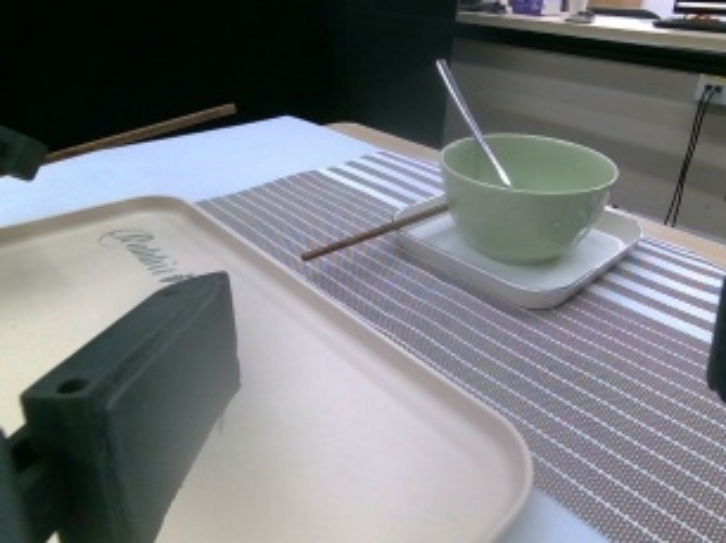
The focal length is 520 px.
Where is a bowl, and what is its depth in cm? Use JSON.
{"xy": [523, 221], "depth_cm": 32.4}
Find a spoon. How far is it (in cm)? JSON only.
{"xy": [487, 152], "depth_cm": 39.8}
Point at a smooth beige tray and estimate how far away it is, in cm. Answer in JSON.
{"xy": [359, 454], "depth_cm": 21.8}
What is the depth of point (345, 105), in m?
1.226
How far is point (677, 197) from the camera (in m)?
1.468
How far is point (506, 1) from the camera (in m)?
1.926
